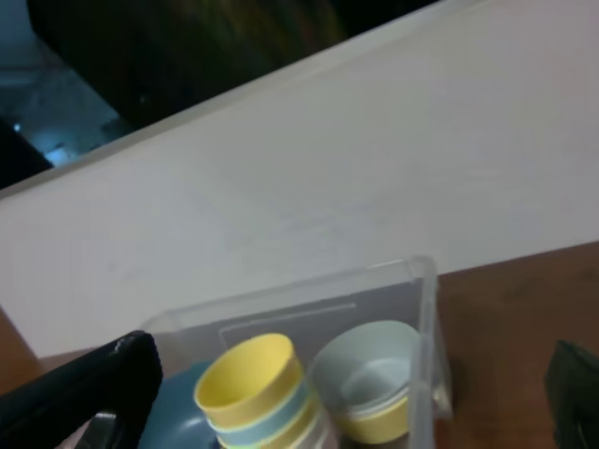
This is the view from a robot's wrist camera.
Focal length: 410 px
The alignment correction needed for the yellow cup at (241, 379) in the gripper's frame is 3.2 inches to the left and 6.5 inches down.
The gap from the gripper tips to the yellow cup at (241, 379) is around 9.6 inches.
